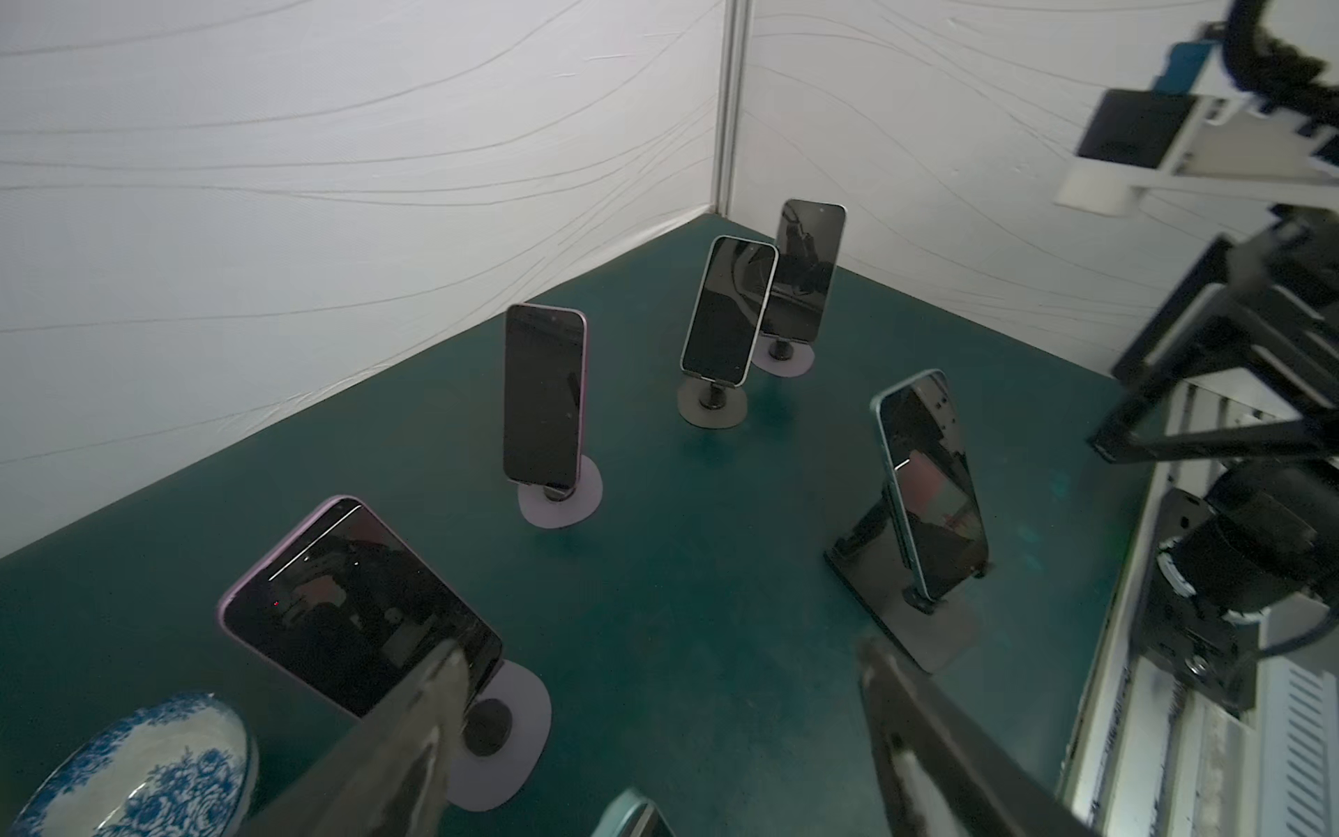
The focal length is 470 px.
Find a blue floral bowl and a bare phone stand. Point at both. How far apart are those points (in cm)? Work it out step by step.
Blue floral bowl: pixel (160, 777), depth ≈ 29.9 cm
Bare phone stand: pixel (551, 510), depth ≈ 45.4 cm
Difference across the image ≈ 24.8 cm
Depth difference = 45.4 - 29.9 = 15.5 cm
Straight-line distance = sqrt(difference across the image^2 + depth difference^2) = sqrt(24.8^2 + 15.5^2) = 29.2 cm
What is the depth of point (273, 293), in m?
0.478
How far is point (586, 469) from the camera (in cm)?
48.6
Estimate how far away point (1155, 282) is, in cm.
56.1
